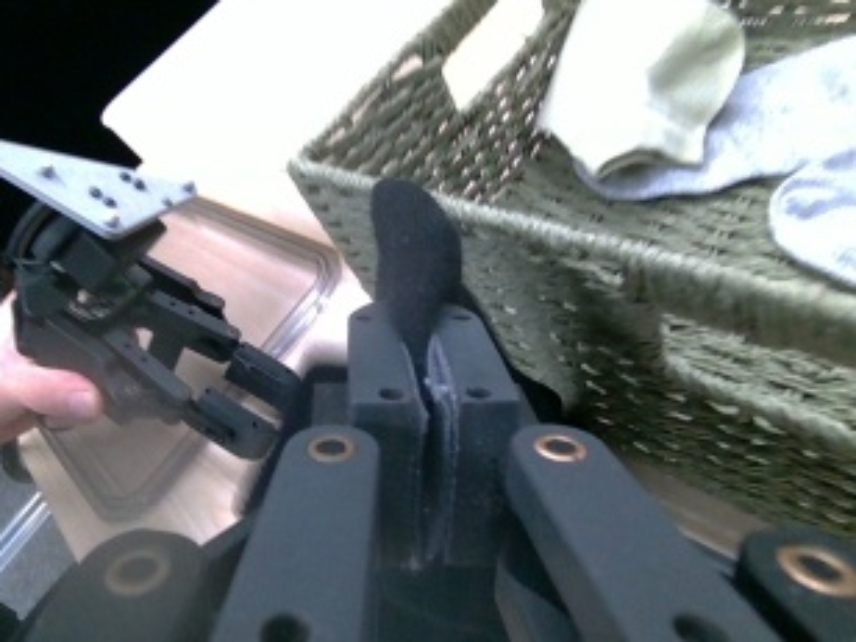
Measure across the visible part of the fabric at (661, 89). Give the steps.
True span ≈ 7.7 cm
Edge pixels: (564, 50), (716, 111)
Apparent span = sqrt((716 - 564)^2 + (111 - 50)^2) = 164 px
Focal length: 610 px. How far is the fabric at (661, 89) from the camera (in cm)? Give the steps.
Depth = focal length * true span / apparent span = 610 * 7.7 / 164 = 28.6 cm
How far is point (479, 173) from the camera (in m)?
0.315
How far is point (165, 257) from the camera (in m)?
0.473
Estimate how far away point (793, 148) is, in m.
0.265
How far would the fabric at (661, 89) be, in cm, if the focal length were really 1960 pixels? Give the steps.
Depth = focal length * true span / apparent span = 1960 * 7.7 / 164 = 92.0 cm
